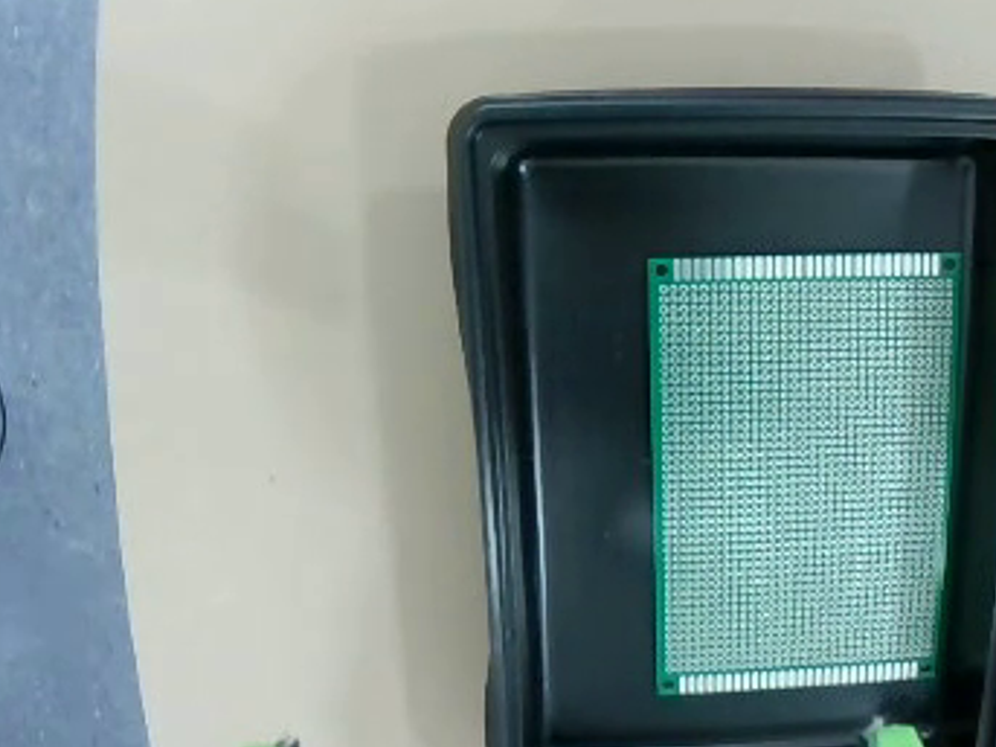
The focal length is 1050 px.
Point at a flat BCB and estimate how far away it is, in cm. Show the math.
Position in the image: (805, 475)
Opposite edges: (654, 475), (950, 475)
Size in pixels = 950 - 654 = 296 px
Real size: about 7.9 cm
Distance from the camera = focal length * real size / size in pixels = 1050 * 7.9 / 296 = 28.0 cm
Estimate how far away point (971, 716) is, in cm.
26.3
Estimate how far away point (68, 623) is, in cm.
121.7
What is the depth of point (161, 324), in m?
0.253
